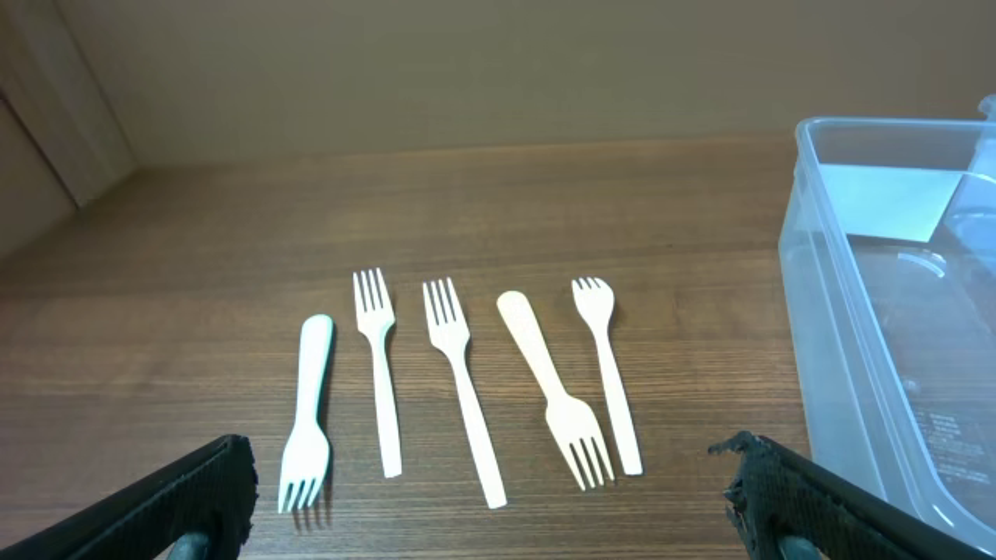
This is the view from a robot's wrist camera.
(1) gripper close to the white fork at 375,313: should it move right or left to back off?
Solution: right
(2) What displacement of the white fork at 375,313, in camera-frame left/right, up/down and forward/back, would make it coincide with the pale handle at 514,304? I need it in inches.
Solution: right 4.0 in; up 0.3 in; back 0.2 in
